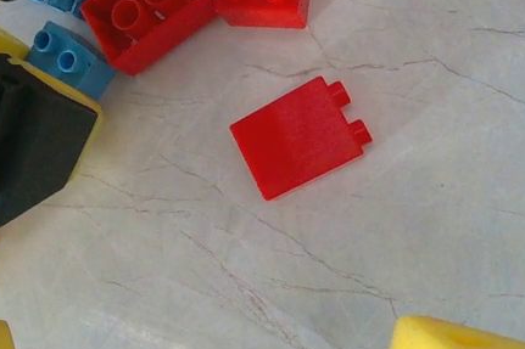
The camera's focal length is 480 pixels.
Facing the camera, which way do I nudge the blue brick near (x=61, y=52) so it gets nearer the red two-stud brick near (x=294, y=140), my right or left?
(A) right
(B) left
B

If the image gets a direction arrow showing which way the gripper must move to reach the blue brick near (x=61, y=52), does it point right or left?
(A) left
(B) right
A

